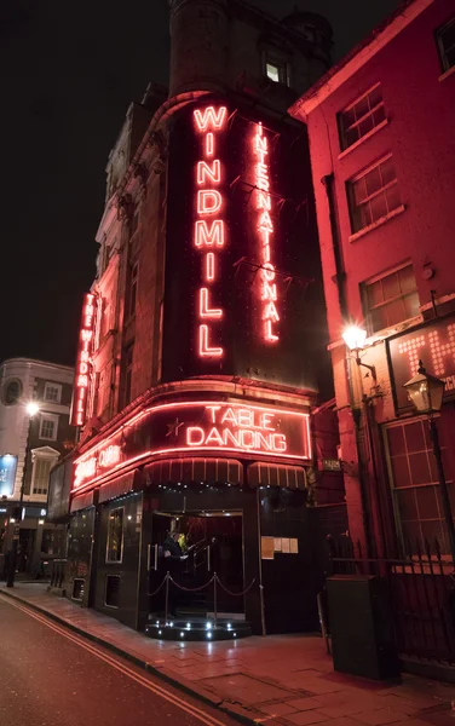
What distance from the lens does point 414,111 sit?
12836mm

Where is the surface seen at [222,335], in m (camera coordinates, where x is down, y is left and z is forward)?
(-0.85, 0.17, 15.46)

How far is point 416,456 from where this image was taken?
36.7 ft

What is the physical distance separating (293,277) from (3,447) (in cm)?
3633

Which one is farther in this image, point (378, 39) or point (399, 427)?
point (378, 39)

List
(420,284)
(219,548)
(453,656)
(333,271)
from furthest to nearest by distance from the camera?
(219,548), (333,271), (420,284), (453,656)

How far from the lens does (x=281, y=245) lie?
18062 millimetres

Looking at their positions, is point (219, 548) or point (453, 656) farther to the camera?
point (219, 548)

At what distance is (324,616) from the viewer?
39.3ft

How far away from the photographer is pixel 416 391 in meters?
8.79

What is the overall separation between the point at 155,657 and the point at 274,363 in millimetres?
8981

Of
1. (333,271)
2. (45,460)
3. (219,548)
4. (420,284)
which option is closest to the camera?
(420,284)

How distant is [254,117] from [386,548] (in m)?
16.6

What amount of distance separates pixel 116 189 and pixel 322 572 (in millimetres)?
20259

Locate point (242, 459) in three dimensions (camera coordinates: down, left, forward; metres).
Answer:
(2.71, -0.43, 13.94)

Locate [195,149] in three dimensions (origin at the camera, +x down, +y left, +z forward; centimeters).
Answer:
(-789, 118, 1830)

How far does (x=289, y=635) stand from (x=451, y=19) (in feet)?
54.6

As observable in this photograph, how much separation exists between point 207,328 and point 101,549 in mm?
9946

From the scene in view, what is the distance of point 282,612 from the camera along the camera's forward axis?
45.0ft

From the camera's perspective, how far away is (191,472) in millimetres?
13367

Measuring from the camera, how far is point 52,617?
16.3 meters

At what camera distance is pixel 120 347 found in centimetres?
2128

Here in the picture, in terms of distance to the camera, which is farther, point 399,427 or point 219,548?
point 219,548
